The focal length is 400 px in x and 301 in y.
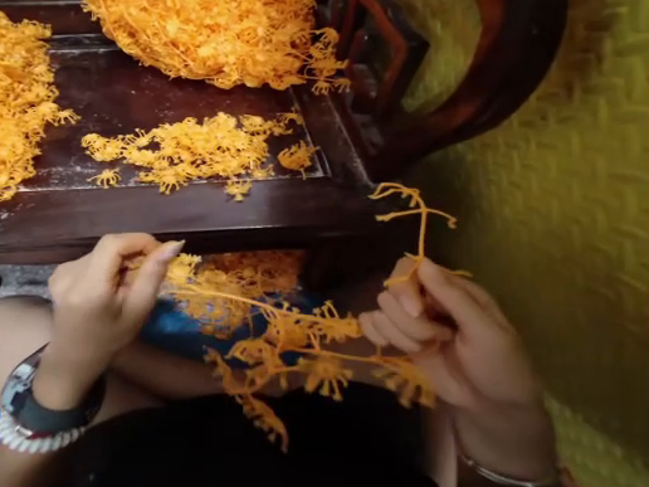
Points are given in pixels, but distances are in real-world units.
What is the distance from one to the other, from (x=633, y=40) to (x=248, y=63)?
0.354 meters

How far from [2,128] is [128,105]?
15.6 cm

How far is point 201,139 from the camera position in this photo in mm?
384

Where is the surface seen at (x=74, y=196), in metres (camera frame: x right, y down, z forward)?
(-0.247, -0.057, 0.351)

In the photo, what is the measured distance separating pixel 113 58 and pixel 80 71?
0.200 feet

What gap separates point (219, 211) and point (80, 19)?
507mm

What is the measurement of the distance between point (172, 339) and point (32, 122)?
0.437m

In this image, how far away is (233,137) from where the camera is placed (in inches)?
15.33

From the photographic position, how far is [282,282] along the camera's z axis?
0.603 m

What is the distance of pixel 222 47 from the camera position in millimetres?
398

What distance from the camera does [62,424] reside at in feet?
0.845

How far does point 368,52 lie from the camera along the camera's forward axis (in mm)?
389

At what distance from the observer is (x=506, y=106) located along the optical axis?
25.3cm

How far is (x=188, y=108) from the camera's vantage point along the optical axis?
0.451 meters

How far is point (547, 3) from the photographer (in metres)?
0.202

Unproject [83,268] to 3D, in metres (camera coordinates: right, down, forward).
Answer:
(-0.126, 0.020, 0.195)

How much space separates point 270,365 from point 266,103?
15.31 inches

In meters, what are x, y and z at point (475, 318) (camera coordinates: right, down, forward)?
(0.070, 0.046, 0.234)
